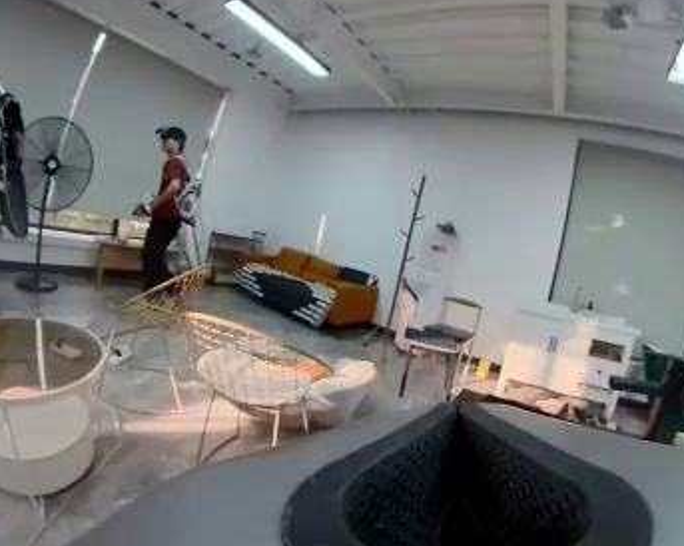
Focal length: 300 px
The point at <459, 327> is at a depth of 2.68 m.
The point at <613, 116> has a depth from the camera of 1.91 m.
The depth of the point at <345, 220> is 3.88 m.
When the point at <270, 266> and the point at <453, 303> are compared by camera distance, the farther is the point at <270, 266>.
The distance between the lens and the point at <481, 114> is 2.91 m.
The distance between the camera and the point at <304, 154> comes out to 4.39 m.
The Euclidean distance from the point at <613, 116> to the point at <481, 114> measures 1.46 m.
